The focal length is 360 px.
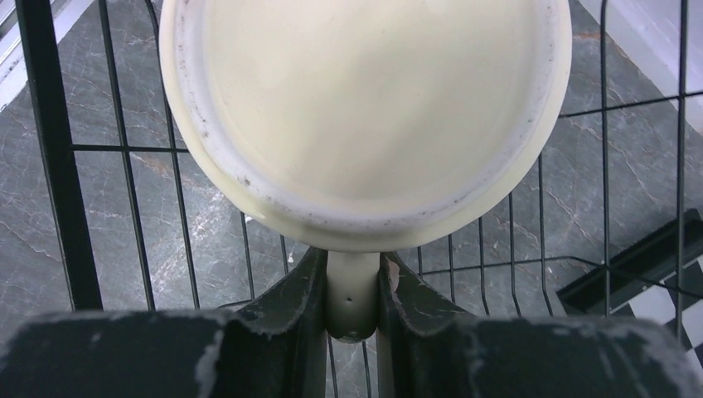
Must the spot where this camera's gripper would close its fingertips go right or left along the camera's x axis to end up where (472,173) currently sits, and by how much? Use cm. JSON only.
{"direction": "right", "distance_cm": 3.1}

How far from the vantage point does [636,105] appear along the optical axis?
0.319m

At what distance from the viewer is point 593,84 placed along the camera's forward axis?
31.2 centimetres

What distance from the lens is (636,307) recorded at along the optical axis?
297mm

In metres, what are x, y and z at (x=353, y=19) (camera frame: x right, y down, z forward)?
(-0.001, -0.045, 0.090)

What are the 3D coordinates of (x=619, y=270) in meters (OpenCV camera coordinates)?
(0.231, 0.062, 0.312)

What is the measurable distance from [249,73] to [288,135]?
18 millimetres

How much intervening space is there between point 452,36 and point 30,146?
0.316 m

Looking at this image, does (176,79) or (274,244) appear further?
(274,244)

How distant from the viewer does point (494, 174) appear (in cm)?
8.8

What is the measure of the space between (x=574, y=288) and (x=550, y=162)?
117 mm

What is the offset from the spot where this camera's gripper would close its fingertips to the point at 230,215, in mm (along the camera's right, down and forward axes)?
(-98, -7, 135)

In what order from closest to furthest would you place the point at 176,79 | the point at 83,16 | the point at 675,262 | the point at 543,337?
1. the point at 543,337
2. the point at 176,79
3. the point at 83,16
4. the point at 675,262

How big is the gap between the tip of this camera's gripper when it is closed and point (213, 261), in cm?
18.1

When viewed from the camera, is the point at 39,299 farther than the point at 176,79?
Yes

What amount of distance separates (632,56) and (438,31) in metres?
0.328

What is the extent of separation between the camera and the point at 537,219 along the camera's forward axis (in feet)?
1.045

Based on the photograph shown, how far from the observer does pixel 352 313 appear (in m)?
0.103

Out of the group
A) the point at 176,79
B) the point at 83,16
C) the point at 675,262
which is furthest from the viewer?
the point at 675,262

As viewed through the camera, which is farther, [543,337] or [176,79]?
[176,79]

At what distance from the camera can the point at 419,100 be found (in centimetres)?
9.0

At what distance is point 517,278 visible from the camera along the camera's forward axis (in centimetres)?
32.2

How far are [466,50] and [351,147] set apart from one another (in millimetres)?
38

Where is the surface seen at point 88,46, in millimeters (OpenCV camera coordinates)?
(-197, -113, 260)

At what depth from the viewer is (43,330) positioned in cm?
3.3

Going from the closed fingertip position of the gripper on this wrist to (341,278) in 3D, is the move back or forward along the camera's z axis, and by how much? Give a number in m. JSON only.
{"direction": "back", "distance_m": 0.047}

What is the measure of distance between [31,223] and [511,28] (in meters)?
0.341
